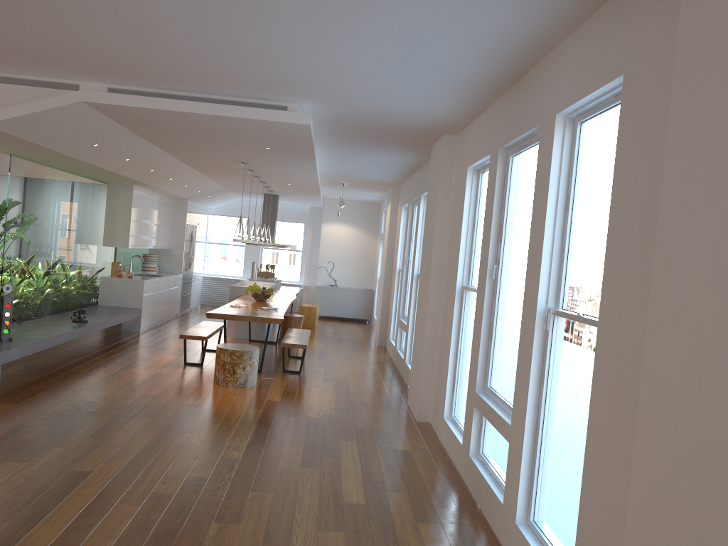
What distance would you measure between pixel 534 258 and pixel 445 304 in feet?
7.86

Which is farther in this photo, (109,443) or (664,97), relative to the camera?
(109,443)

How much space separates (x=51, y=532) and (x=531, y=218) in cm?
297

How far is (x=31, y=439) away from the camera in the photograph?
4.49 metres

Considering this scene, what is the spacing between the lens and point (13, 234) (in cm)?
698

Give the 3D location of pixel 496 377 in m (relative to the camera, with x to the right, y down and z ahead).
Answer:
(0.87, 0.69, 4.15)

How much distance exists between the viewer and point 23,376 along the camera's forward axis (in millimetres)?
6316

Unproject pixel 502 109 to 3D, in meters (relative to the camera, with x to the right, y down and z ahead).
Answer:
(0.95, -1.12, 4.32)

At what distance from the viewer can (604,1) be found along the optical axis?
8.89 ft

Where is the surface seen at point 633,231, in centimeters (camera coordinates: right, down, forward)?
(98, -15, 229)

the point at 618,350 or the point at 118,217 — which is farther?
the point at 118,217

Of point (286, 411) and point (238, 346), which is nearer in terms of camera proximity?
point (286, 411)

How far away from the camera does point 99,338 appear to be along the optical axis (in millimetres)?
8849

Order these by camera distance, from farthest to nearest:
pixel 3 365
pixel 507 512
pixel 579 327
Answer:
pixel 3 365, pixel 507 512, pixel 579 327

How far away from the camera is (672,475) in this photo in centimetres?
169

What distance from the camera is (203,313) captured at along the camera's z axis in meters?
13.0

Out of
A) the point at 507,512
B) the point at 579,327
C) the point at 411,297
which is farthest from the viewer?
the point at 411,297

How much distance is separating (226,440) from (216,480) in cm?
84

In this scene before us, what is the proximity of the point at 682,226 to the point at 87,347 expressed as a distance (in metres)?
7.90

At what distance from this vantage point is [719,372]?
153 cm

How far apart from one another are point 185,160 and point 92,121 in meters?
2.59

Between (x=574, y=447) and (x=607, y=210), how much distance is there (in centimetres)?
107

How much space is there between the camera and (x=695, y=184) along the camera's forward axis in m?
1.70
